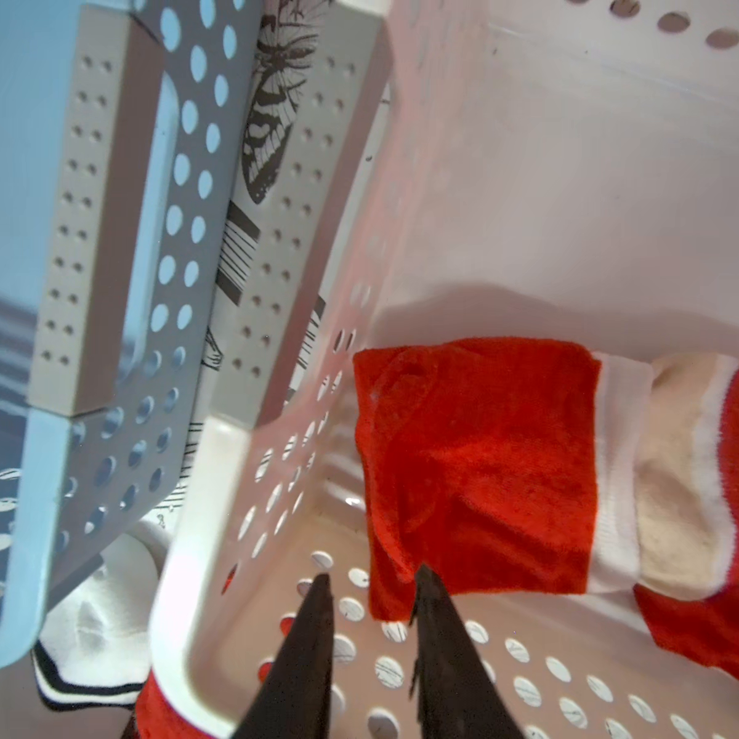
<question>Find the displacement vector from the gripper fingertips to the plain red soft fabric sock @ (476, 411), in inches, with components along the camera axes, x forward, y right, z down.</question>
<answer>(1.4, 1.3, -1.4)</answer>
